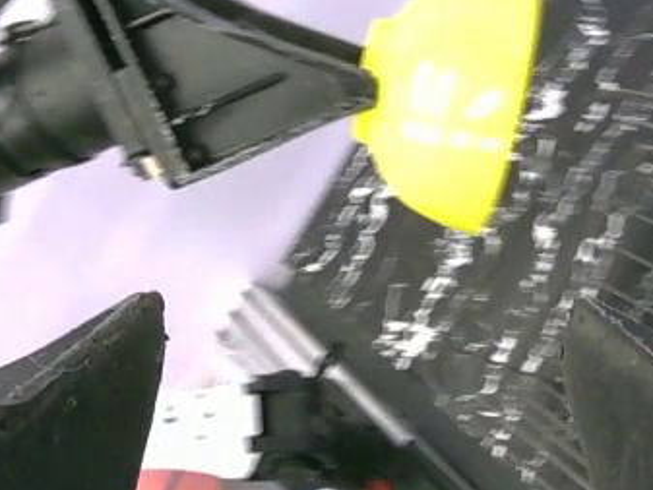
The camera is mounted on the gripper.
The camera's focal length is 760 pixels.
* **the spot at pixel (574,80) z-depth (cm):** 70.2
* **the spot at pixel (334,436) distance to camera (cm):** 63.8
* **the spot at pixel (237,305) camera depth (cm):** 95.6
